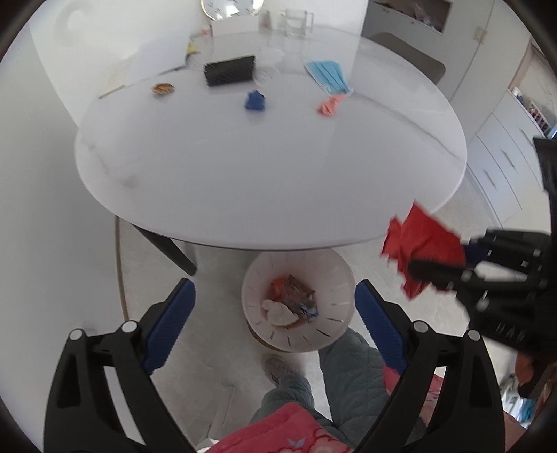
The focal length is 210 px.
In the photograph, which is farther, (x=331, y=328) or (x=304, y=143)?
(x=331, y=328)

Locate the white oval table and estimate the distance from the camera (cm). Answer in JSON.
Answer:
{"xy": [243, 174], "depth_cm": 29.2}

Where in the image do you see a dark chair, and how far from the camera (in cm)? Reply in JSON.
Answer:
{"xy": [166, 247], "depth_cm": 67.4}

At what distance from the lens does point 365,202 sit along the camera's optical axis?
0.914 ft

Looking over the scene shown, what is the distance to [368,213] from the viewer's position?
0.272m

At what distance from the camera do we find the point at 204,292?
95.0 centimetres

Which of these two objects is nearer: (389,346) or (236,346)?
(389,346)

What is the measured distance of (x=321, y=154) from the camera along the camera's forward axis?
31.1 centimetres

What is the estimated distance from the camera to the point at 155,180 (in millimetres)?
287

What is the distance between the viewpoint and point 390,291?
37.81 inches

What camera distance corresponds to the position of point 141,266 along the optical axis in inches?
38.63

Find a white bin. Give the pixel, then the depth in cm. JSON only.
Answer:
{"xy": [334, 278], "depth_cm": 54.0}

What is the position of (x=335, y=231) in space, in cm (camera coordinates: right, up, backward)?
(7.6, -0.6, -26.0)

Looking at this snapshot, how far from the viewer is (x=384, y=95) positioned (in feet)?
1.355

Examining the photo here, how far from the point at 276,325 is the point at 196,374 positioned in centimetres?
58.4

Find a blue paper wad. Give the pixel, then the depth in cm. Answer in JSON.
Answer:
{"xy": [255, 100], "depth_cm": 33.1}

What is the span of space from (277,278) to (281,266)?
0.063 m

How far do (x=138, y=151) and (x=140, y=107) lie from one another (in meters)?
0.173

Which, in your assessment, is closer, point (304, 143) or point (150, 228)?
point (150, 228)

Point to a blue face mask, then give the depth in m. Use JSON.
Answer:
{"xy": [329, 75], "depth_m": 0.388}

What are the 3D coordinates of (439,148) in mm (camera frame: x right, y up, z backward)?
(363, 172, -345)

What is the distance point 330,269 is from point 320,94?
16.59 inches

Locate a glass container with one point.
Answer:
[297,22]
